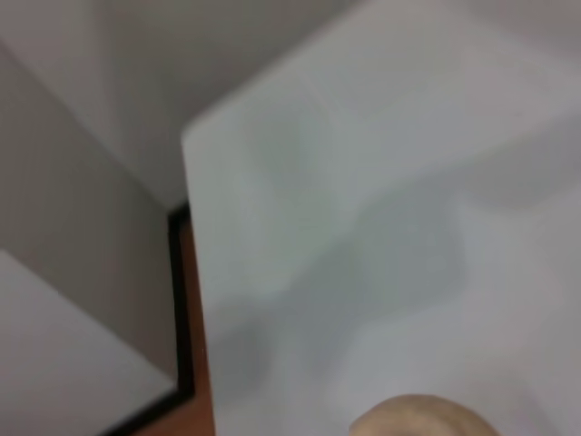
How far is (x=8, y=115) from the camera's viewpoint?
1159 mm

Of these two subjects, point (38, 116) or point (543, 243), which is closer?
point (543, 243)

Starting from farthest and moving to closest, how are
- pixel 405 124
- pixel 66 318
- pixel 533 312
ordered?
pixel 66 318 > pixel 405 124 > pixel 533 312

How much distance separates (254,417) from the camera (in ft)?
1.288

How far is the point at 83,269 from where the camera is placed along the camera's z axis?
1184mm

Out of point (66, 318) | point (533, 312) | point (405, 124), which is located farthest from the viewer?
point (66, 318)

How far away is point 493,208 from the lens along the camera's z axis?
394mm

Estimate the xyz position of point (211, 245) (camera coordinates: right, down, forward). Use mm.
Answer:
(-84, 26, 537)

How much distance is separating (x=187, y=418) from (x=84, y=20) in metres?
0.951

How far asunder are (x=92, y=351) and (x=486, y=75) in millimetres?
1022

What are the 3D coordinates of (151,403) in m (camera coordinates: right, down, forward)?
(-0.359, 0.455, 1.366)

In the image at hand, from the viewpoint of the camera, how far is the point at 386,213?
44.4cm

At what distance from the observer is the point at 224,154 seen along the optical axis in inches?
25.01

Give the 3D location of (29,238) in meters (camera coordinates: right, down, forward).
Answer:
(-0.511, 0.037, 1.061)

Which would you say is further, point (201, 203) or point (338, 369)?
point (201, 203)

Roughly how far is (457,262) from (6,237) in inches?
34.95

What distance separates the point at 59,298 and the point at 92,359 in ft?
0.653

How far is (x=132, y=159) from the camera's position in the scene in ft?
4.963

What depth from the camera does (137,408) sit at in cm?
136.5

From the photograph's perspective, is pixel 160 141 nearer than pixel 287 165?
No

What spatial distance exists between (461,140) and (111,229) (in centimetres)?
108.5

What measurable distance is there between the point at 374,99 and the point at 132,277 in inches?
38.43

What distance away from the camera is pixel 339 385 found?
37.2 cm
